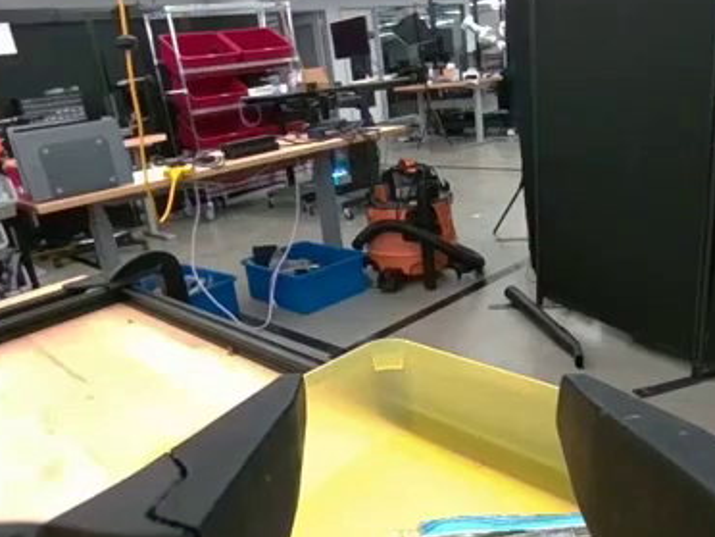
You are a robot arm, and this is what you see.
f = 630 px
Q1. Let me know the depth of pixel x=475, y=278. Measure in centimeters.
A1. 316.8

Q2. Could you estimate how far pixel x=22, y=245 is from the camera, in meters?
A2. 2.209

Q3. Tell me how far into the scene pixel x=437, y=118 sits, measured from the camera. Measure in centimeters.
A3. 550.7

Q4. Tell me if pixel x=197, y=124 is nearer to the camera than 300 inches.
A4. Yes

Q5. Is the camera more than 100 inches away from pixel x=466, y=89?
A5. Yes

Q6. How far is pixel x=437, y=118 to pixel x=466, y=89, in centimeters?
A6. 36.5

